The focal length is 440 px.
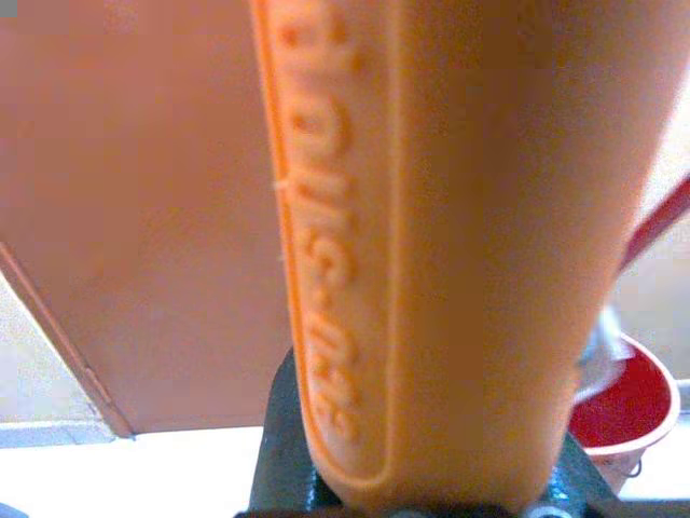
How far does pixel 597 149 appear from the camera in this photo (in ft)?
0.15

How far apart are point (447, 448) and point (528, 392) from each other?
0.01m

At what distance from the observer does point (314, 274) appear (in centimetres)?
6.2

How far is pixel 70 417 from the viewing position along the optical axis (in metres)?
0.95

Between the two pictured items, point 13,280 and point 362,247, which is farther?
point 13,280

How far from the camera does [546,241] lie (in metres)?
0.05

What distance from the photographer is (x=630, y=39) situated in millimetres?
41

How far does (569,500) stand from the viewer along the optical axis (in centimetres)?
6.5

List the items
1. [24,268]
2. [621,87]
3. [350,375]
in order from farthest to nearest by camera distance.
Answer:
[24,268] > [350,375] > [621,87]

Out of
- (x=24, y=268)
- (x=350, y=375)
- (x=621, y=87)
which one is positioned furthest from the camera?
(x=24, y=268)

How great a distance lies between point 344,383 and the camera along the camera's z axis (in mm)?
65

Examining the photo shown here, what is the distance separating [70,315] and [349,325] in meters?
0.92

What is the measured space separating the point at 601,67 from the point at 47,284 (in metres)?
0.93

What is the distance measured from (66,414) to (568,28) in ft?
3.82

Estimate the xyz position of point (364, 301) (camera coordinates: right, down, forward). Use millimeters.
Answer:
(2, 6, 58)

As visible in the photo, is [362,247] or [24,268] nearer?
[362,247]

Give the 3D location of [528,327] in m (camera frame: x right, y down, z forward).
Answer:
(0.023, 0.009, 0.055)

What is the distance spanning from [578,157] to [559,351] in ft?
0.09

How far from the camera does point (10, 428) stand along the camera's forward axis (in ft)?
3.13

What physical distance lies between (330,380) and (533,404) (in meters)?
0.03

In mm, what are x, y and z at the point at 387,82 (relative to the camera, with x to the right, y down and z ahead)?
(4, -18, 46)

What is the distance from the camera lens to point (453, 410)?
0.200 ft

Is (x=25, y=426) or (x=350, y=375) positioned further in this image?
(x=25, y=426)
